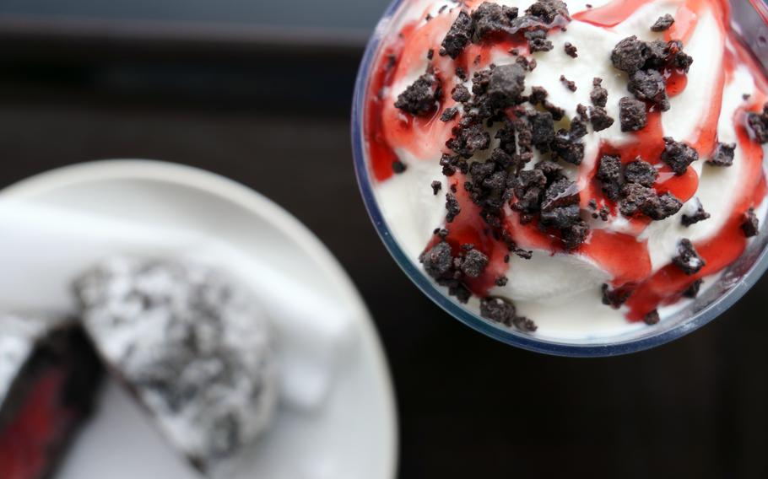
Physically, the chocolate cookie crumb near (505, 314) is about 1.2 cm in length.
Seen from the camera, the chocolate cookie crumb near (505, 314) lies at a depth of 23.0 cm.
